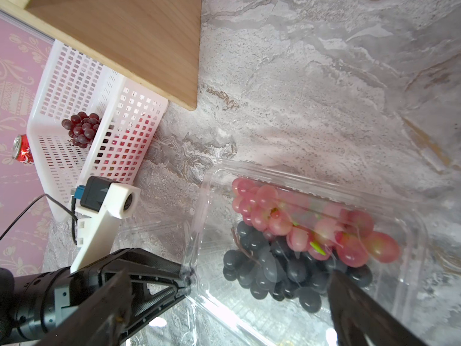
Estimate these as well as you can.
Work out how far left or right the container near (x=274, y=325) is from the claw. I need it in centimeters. 5.0 cm to the right.
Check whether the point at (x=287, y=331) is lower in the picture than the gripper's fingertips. Yes.
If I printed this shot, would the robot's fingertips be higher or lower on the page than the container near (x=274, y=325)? Higher.
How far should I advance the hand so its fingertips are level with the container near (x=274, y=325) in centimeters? About 5.9 cm.
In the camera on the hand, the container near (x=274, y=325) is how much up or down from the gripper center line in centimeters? 14.6 cm down.
